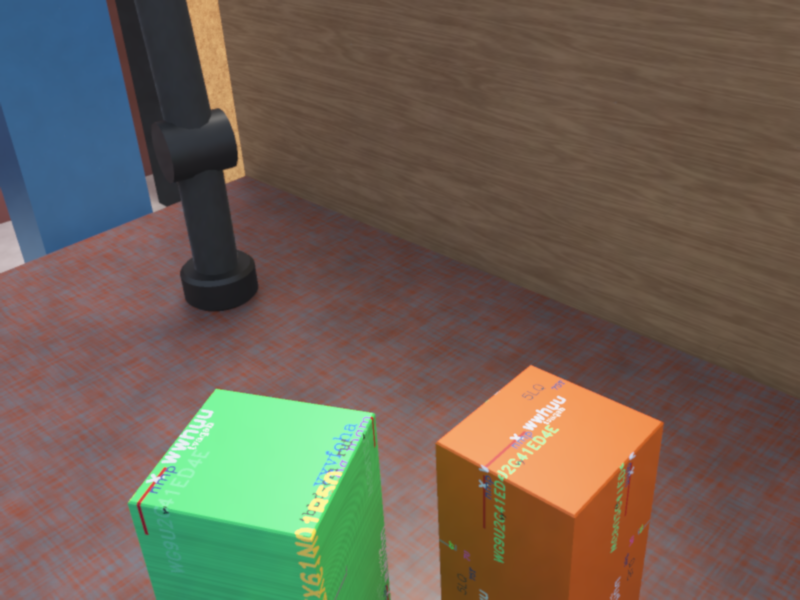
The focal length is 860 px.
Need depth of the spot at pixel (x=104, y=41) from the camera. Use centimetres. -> Roughly 192.0 centimetres.
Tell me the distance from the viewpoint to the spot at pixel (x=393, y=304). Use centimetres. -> Roughly 84.6 centimetres.
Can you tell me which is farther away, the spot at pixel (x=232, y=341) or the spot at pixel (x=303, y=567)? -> The spot at pixel (x=232, y=341).
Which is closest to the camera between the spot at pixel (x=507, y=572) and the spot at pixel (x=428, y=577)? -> The spot at pixel (x=507, y=572).
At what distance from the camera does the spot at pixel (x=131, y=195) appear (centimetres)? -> Roughly 210.0 centimetres.
